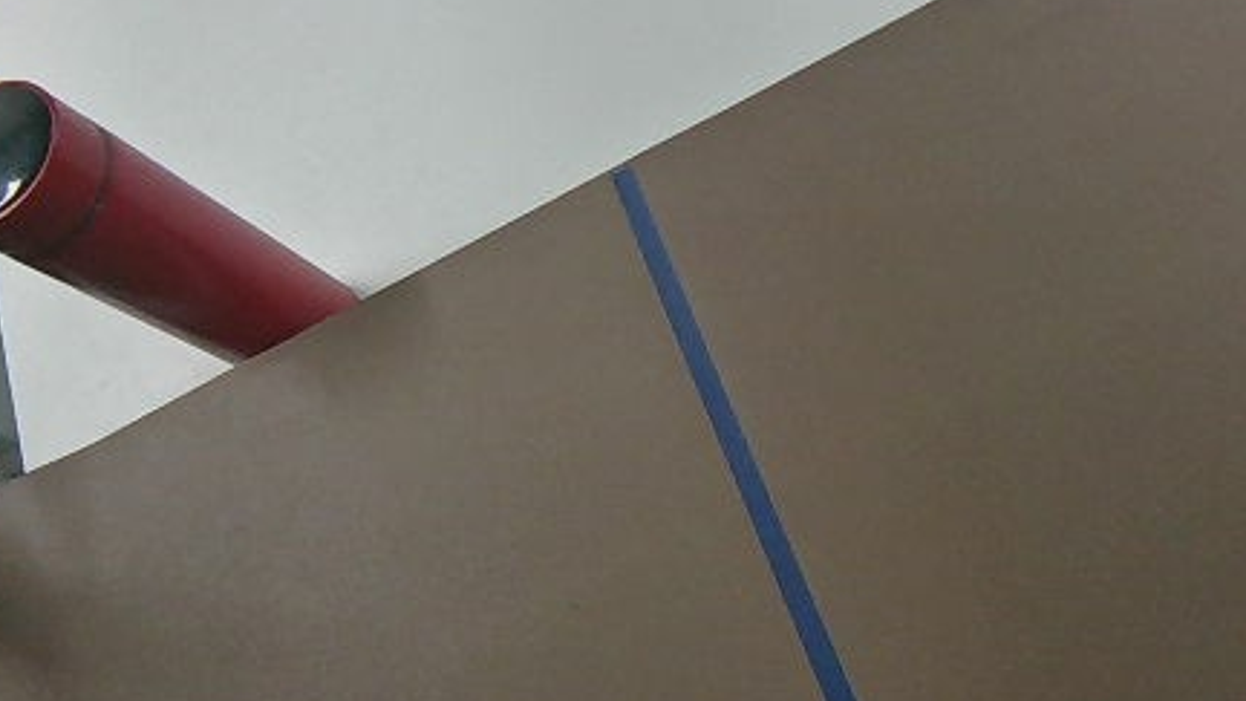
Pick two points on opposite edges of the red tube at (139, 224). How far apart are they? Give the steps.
Real span: about 6.0 cm
Edges: (94, 295), (173, 174)
Span in the image = sqrt((173 - 94)^2 + (295 - 174)^2) = 145 px
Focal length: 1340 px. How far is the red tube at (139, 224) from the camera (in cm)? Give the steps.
Distance = focal length * real span / span in the image = 1340 * 6.0 / 145 = 55.4 cm
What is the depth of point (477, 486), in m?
0.548
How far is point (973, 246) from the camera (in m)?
0.522
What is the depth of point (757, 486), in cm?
51.4
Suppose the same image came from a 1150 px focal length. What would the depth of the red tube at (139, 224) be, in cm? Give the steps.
Distance = focal length * real span / span in the image = 1150 * 6.0 / 145 = 47.6 cm
